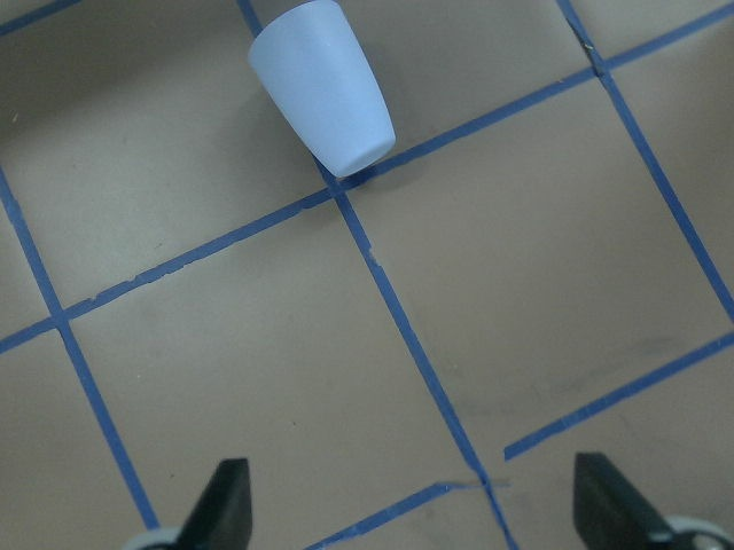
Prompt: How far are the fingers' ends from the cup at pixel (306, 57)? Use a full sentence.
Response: The Euclidean distance from the gripper fingertips to the cup at pixel (306, 57) is 0.294 m.

